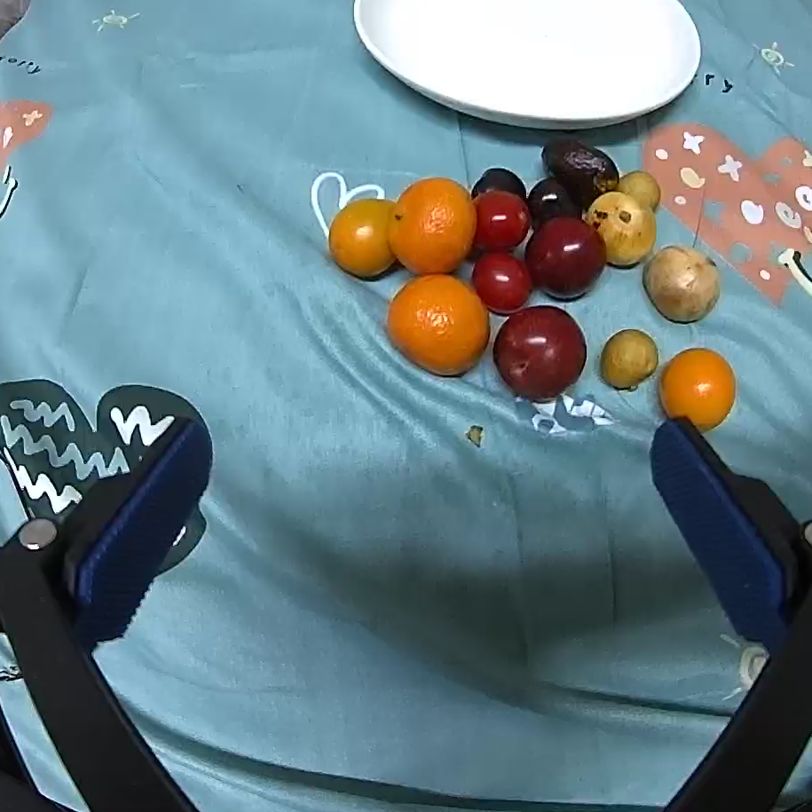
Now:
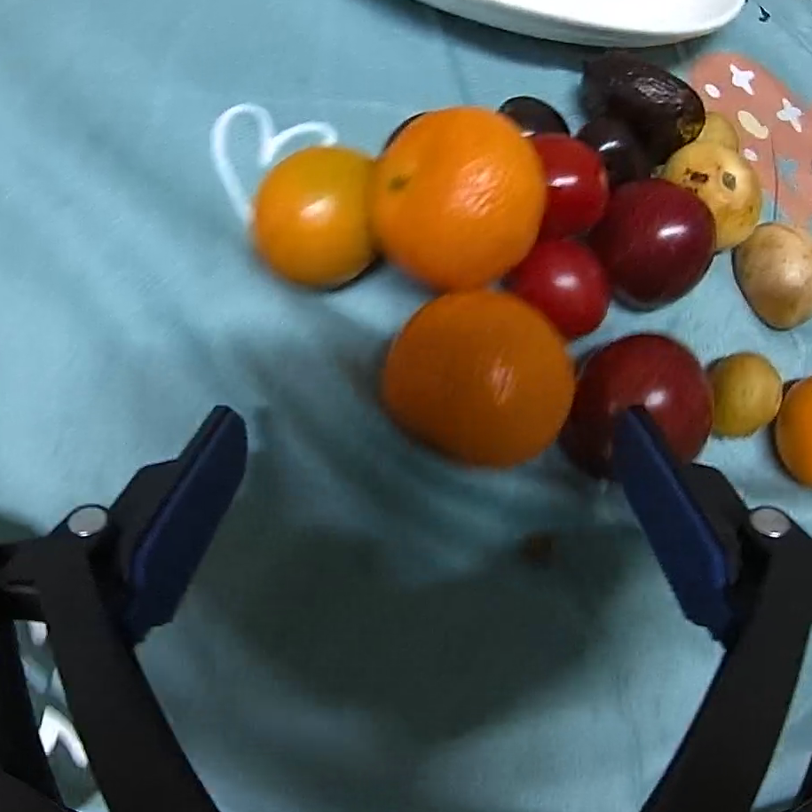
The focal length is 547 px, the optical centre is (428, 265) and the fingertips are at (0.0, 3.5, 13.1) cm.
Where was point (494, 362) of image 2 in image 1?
[436, 312]
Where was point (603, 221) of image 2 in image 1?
[531, 242]
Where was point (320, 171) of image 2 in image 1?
[364, 211]
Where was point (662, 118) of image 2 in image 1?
[582, 177]
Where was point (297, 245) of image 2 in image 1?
[351, 252]
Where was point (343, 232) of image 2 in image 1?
[375, 245]
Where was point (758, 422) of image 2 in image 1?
[635, 375]
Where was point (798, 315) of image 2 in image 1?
[684, 310]
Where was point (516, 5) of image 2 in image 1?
[500, 110]
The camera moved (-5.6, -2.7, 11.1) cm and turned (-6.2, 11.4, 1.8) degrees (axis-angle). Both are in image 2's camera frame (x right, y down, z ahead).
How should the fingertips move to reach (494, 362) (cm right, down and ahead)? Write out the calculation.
Same point in image 1: (436, 312)
Lens distortion: small
With the camera's turn undone = (436, 312) rotated by (6.2, -11.4, -1.8) degrees = (327, 254)
Disparity in x = 327 - 494 = -167 px
Pixels from centre = 327 - 428 = -101 px
Depth = (focal length · move right - pixels from centre · move ahead) / disparity = (547 · (-5.6) - (-101) · 11.1) / (-167) = (-3063.2 - (-1121.1)) / (-167) = -1942.1 / (-167) = 11.6 cm
Right of the camera = (x - centre x) · depth / focal length = (494 - 428) · 11.6 / 547 = 1.4 cm
Down from the camera = (y - centre y) · depth / focal length = (362 - 265) · 11.6 / 547 = 2.1 cm
Offset = (right, down, depth) - fingertips = (1.4, 2.1, 11.6) - (0.0, 3.5, 13.1) = (1.4, -1.4, -1.5) cm
If I closed now, would that point be between the fingertips? maybe
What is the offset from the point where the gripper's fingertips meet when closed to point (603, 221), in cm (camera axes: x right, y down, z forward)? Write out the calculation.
Same point in image 1: (531, 242)
Lens distortion: small
With the camera's turn undone = (531, 242) rotated by (6.2, -11.4, -1.8) degrees = (420, 181)
Disparity in x = 420 - 603 = -183 px
Pixels from centre = 420 - 428 = -8 px
Depth = (focal length · move right - pixels from centre · move ahead) / disparity = (547 · (-5.6) - (-8) · 11.1) / (-183) = (-3063.2 - (-88.8)) / (-183) = -2974.4 / (-183) = 16.3 cm
Right of the camera ≈ 5.4 cm
Down from the camera ≈ -1.4 cm
Offset = (right, down, depth) - fingertips = (5.4, -1.4, 16.3) - (0.0, 3.5, 13.1) = (5.4, -4.9, 3.2) cm
If I closed now, would that point be between the fingertips? no
